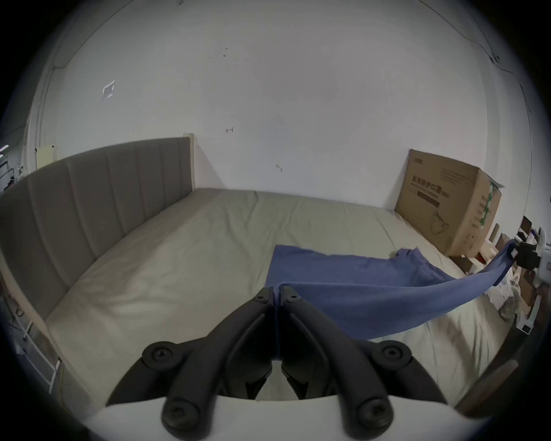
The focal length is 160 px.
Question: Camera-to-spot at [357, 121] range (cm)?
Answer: 83.2 cm

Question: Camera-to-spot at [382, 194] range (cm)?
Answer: 103.4 cm

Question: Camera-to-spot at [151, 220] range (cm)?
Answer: 60.2 cm

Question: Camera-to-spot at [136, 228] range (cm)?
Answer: 52.8 cm

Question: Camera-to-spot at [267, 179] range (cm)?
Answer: 104.3 cm

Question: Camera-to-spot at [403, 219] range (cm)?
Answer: 90.7 cm

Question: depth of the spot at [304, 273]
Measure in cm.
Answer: 42.4 cm

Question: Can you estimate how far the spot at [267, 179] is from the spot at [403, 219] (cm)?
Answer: 97.9 cm

